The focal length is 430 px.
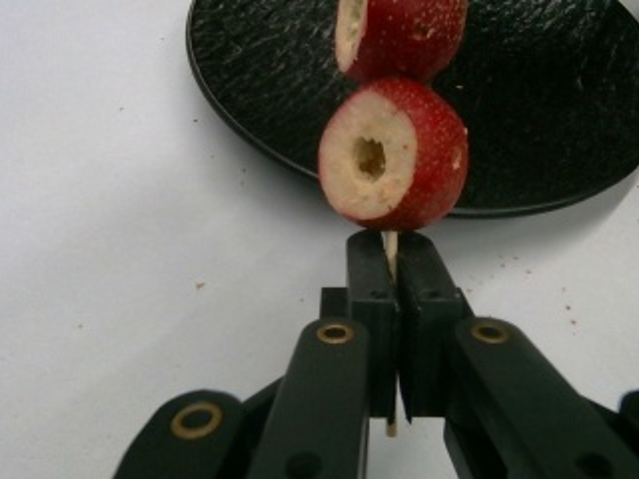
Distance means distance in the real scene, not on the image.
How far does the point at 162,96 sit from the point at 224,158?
4.6 centimetres

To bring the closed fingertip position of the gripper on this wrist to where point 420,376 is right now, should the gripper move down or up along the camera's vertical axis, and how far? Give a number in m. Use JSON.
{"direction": "down", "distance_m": 0.017}

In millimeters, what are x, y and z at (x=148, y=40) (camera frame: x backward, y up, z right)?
(-210, 96, -82)

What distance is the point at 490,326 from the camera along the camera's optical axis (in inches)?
2.75

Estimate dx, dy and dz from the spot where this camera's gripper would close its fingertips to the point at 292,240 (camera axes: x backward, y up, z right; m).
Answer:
(-0.042, 0.006, -0.025)

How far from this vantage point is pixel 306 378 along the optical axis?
6.1 cm

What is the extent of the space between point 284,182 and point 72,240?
7.7 centimetres

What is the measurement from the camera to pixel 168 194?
16.3 centimetres

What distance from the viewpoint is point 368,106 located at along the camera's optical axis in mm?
82

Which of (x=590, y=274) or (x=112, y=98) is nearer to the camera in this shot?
(x=590, y=274)

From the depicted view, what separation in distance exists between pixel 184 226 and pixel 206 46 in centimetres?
7.5

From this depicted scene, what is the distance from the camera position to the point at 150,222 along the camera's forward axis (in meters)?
0.156

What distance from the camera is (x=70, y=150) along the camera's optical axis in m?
0.173

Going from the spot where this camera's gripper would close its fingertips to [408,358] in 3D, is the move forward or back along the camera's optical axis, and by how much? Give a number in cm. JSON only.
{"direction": "back", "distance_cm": 3.4}

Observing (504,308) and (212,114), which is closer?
(504,308)

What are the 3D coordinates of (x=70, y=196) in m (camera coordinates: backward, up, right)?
(-0.161, 0.016, -0.091)

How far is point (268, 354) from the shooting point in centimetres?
13.3

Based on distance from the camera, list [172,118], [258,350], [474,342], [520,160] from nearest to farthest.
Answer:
[474,342] < [258,350] < [520,160] < [172,118]

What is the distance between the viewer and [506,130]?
6.75 inches

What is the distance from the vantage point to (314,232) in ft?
0.513

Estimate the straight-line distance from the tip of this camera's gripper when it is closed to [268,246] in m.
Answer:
0.053

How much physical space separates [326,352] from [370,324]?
13 millimetres

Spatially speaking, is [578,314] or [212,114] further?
[212,114]

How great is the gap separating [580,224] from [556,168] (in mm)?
26

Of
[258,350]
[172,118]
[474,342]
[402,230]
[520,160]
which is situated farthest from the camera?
[172,118]

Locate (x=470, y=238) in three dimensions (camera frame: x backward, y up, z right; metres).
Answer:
(-0.157, 0.000, 0.056)

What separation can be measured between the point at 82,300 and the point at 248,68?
0.106 m
